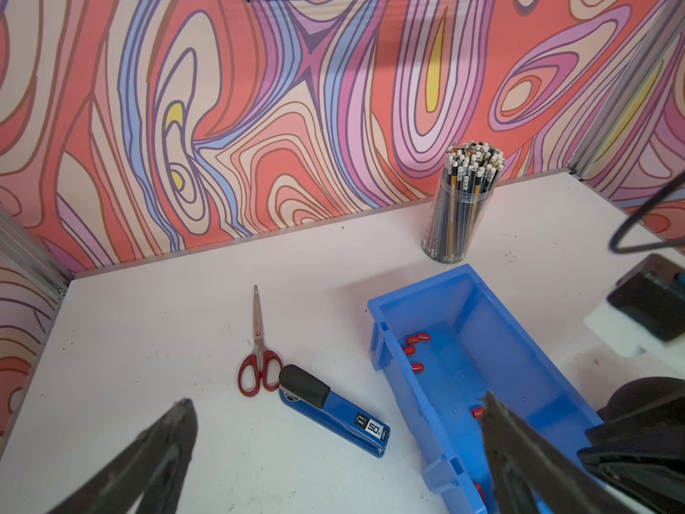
point (x=403, y=464) to point (x=67, y=485) straight line (inches):
15.7
more distant: point (x=67, y=485) or point (x=99, y=205):
point (x=99, y=205)
point (x=403, y=464) depth estimate (inches):
13.7
